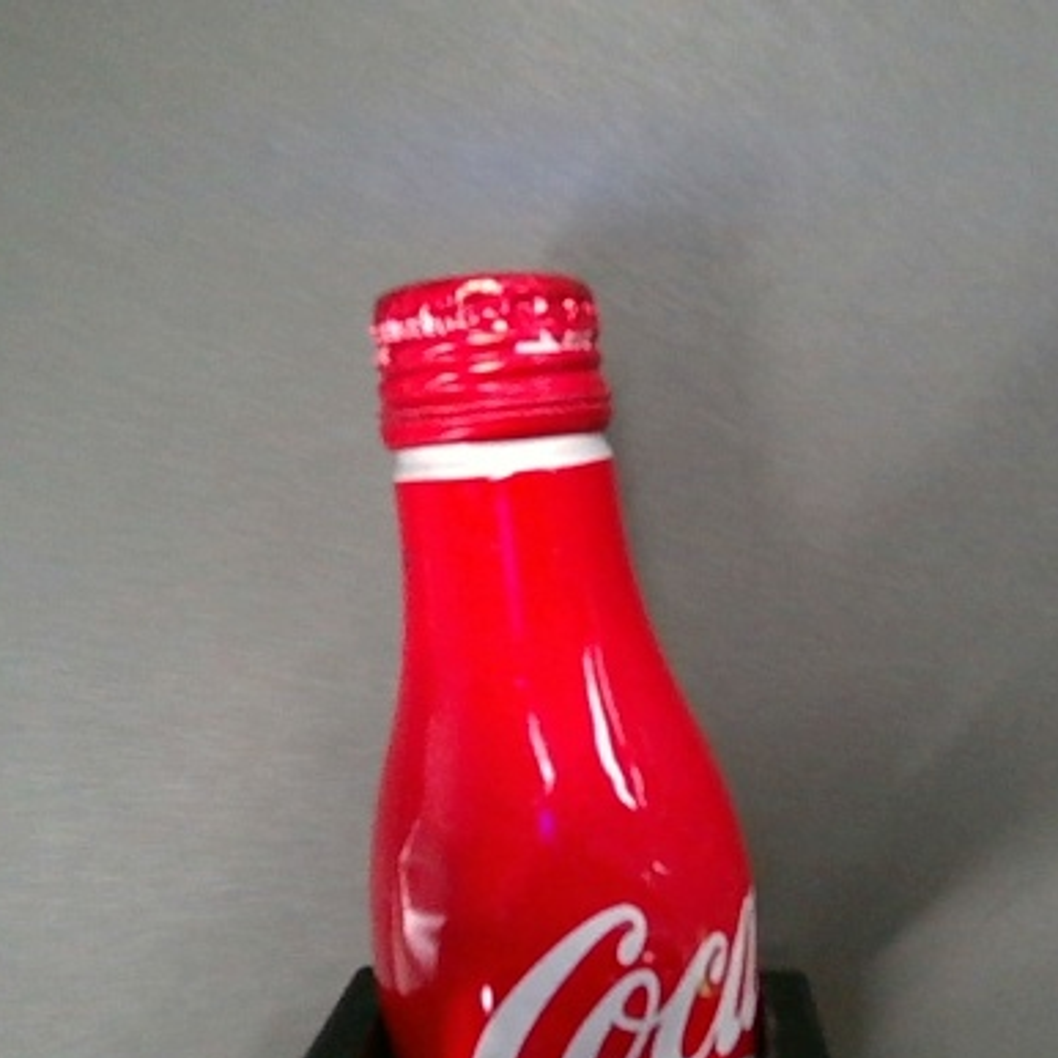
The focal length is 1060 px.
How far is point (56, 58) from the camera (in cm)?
15.2
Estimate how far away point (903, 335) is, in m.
0.156
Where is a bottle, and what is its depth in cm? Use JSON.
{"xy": [563, 905], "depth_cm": 10.9}
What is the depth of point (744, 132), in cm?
15.0
